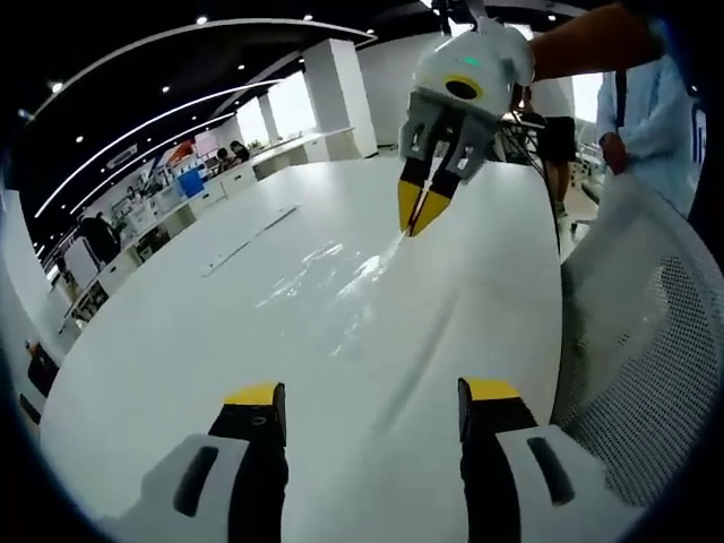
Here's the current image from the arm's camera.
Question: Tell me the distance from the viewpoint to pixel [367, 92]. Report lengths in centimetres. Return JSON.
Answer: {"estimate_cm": 400.8}

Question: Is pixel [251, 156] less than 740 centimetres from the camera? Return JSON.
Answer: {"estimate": true}

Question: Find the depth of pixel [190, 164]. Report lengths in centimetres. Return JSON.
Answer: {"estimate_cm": 434.3}

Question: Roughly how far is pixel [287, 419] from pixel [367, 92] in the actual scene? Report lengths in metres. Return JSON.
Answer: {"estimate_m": 5.462}

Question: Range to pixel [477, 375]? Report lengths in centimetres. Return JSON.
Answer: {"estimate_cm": 17.8}

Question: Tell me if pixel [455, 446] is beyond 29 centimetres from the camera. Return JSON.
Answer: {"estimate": false}

